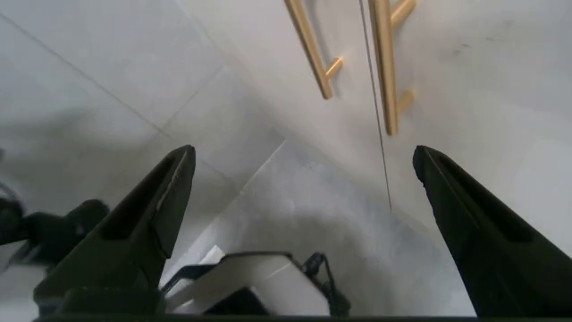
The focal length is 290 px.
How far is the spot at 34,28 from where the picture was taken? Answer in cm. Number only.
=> 47.2
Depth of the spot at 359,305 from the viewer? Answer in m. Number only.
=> 0.720
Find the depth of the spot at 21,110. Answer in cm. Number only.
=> 51.4
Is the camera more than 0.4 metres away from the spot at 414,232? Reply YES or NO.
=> YES
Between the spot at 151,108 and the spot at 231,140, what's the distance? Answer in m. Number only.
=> 0.253
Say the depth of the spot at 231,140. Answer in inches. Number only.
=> 33.7
